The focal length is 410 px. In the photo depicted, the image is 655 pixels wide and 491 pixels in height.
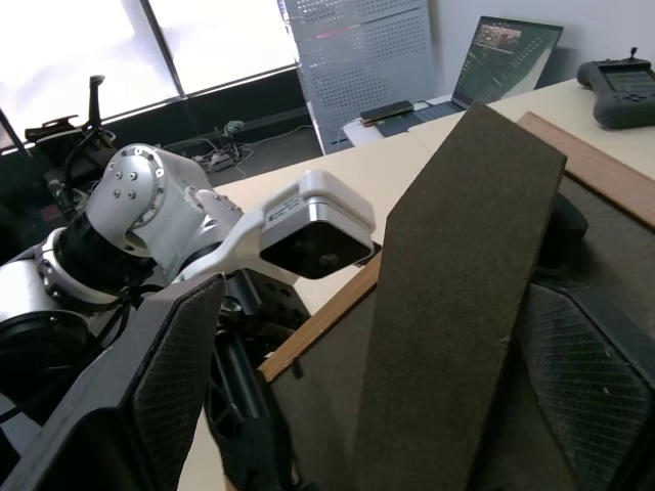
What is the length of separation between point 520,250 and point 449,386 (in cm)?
3.6

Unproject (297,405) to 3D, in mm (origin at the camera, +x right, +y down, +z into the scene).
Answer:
(-10, 59, 148)

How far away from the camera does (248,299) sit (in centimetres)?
17.4

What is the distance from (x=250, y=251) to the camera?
191 mm

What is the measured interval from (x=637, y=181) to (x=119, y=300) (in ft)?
1.020

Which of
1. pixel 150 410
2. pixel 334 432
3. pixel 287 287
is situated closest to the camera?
pixel 150 410

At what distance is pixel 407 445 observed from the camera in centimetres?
10.1

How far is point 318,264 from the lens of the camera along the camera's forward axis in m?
0.189

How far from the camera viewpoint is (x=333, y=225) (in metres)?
0.166

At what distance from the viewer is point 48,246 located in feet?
0.910

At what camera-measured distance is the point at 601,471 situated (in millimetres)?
66

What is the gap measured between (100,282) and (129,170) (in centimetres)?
9.1

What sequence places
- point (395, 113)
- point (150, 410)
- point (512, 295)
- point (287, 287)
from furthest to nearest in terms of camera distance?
point (395, 113)
point (287, 287)
point (512, 295)
point (150, 410)

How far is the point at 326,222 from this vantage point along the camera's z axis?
165mm

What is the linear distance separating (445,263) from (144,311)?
0.068 m

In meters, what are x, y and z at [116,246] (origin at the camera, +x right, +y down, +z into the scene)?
(-0.135, 0.000, 0.260)

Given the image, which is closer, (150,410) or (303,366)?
(150,410)

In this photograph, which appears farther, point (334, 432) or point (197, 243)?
point (197, 243)

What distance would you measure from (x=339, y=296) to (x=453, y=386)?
6.8 centimetres

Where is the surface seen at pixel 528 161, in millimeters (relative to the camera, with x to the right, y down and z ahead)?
(48, -20, 94)

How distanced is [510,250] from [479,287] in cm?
1.1

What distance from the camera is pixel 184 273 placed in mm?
203

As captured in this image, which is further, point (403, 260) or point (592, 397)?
point (403, 260)
